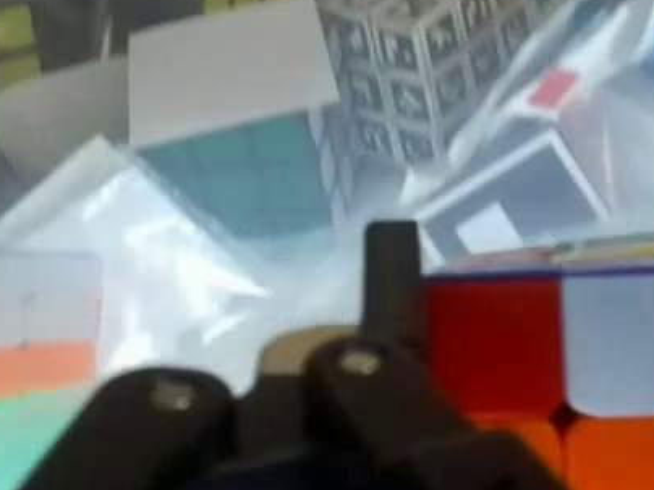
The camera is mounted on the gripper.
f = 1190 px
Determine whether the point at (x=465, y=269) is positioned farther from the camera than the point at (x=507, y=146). no
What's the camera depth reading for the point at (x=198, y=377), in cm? 12.1 centimeters
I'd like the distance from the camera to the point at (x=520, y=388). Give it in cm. 14.9 centimeters
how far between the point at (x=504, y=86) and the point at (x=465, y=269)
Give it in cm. 19.3 centimeters
